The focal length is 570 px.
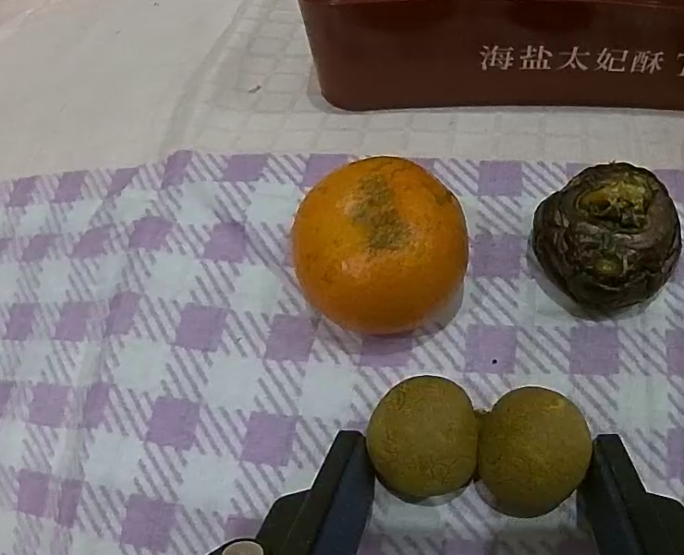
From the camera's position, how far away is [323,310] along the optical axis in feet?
0.42

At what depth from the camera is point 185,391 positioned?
142 mm

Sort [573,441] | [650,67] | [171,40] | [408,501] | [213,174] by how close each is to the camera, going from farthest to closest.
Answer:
[171,40] → [213,174] → [650,67] → [408,501] → [573,441]

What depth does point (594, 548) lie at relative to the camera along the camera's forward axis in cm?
10.6

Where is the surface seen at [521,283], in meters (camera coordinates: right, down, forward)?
(0.046, 0.001, 0.141)

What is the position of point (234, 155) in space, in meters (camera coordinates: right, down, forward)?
(-0.036, -0.039, 0.179)

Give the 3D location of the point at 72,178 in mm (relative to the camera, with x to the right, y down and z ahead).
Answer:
(-102, -36, 193)

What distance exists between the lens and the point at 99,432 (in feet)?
0.45

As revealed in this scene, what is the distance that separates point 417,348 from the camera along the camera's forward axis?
0.451 feet

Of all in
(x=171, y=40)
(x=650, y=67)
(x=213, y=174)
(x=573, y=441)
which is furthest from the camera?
(x=171, y=40)

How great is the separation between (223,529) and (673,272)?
132mm

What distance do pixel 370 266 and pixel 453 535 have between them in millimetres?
61

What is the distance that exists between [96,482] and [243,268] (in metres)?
0.07

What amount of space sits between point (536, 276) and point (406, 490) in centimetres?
6.5

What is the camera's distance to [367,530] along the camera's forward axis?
0.12 metres

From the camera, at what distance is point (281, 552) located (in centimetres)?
8.2

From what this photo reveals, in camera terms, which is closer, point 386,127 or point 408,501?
point 408,501

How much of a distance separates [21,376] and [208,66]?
12.9 centimetres

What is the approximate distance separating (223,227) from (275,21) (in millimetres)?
99

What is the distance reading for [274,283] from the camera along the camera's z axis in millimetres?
154

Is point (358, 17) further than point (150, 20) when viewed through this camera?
No

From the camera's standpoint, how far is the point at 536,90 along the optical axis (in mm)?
162

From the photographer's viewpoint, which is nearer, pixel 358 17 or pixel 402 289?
pixel 402 289
